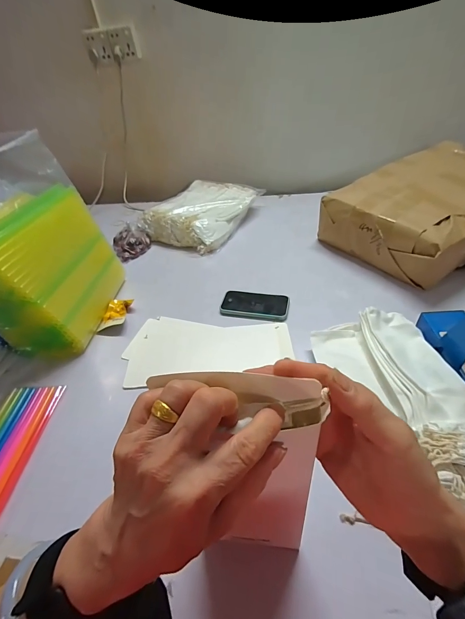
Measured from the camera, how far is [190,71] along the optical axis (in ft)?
3.489

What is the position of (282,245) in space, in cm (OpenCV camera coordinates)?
(15.5, -20.0, 91.1)

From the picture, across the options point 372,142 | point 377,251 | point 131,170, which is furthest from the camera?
point 372,142

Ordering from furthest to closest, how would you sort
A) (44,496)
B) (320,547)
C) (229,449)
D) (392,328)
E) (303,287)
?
(303,287) > (392,328) > (44,496) > (320,547) > (229,449)

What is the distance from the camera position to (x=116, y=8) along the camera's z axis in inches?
36.28

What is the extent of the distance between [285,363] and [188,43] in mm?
1261

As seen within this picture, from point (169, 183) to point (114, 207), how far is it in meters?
0.261

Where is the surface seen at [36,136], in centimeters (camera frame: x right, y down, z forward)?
(-39.1, -34.5, 58.6)

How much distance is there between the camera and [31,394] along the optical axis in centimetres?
55.9

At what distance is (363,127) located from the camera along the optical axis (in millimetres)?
1420

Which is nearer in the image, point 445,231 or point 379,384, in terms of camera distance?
point 379,384

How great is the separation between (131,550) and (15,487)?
16.22 inches

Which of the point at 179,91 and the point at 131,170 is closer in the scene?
the point at 179,91

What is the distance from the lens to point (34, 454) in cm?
48.7

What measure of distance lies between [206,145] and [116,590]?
4.376 ft

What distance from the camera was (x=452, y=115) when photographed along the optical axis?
1221mm

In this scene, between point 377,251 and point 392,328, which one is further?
point 377,251

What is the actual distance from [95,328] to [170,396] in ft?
1.864

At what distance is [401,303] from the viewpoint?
70.6 cm

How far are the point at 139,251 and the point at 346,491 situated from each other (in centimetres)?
86.8

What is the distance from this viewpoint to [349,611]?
32.4 centimetres

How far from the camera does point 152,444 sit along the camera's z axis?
0.169m

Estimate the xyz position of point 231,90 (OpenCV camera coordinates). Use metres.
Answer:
(-0.003, -0.824, 1.106)
